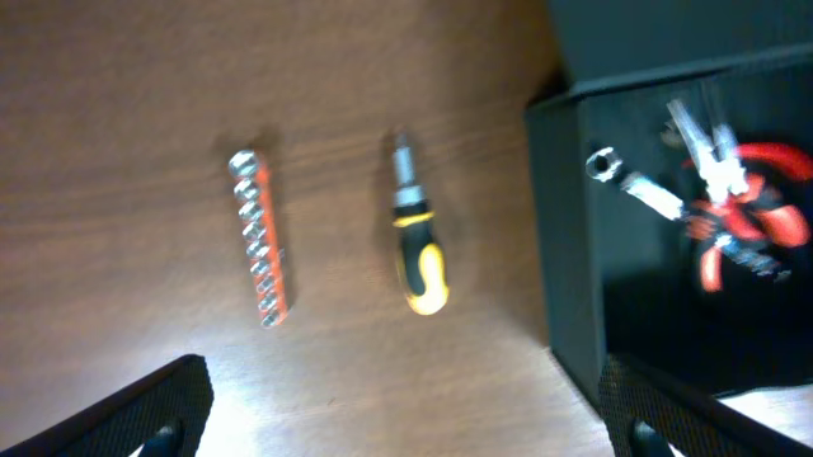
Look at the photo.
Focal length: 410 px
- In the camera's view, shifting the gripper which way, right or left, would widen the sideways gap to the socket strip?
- Right
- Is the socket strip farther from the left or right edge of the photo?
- Right
